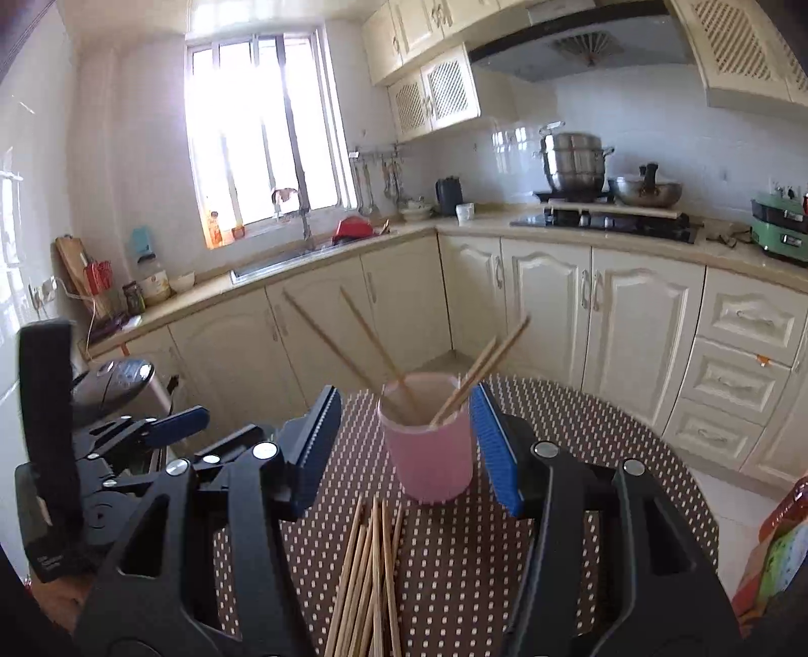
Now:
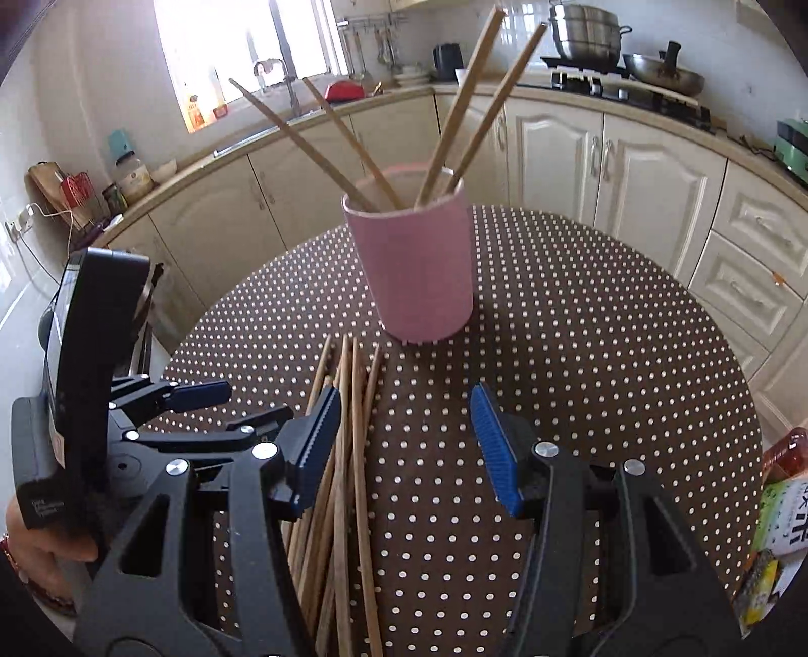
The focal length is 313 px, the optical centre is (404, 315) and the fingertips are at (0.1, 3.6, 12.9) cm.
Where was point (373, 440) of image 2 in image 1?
[400, 571]
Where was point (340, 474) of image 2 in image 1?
[377, 593]
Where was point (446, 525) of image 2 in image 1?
[454, 623]
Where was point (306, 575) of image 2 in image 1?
[352, 653]
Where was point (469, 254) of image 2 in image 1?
[471, 441]
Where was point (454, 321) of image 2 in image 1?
[459, 483]
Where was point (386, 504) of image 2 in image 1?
[410, 612]
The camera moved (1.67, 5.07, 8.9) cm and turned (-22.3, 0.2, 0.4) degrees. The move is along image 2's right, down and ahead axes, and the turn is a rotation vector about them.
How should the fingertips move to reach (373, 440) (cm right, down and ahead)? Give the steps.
In image 1: (400, 571)
Lens distortion: too large to triangulate
Depth by eye ≈ 19.7 cm
Right of the camera ≈ -2.1 cm
Down from the camera ≈ 8.3 cm
Offset = (right, down, depth) - fingertips = (-2.1, 8.3, 19.7) - (0.1, 3.6, 12.9) = (-2.2, 4.7, 6.8) cm
Between the fingers? no
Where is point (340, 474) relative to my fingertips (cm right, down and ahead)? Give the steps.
In image 1: (377, 593)
Lens distortion: too large to triangulate
Depth by eye ≈ 17.6 cm
Right of the camera ≈ -4.1 cm
Down from the camera ≈ 10.0 cm
Offset = (right, down, depth) - fingertips = (-4.1, 10.0, 17.6) - (0.1, 3.6, 12.9) = (-4.2, 6.4, 4.7) cm
Between the fingers? no
